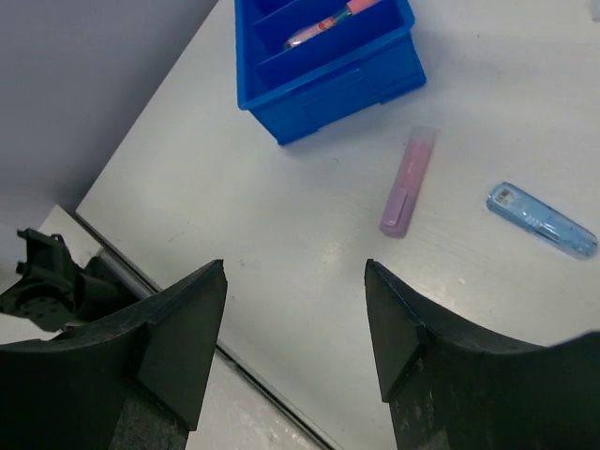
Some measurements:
From the camera's viewpoint, the farther of the purple stick seen at x=409, y=180 and the matte white bench seen at x=281, y=216 is the matte white bench.
From the lens, the blue stick seen at x=541, y=220 is about 0.289 metres away.
The real width of the purple stick seen at x=409, y=180 is roughly 0.024 metres.
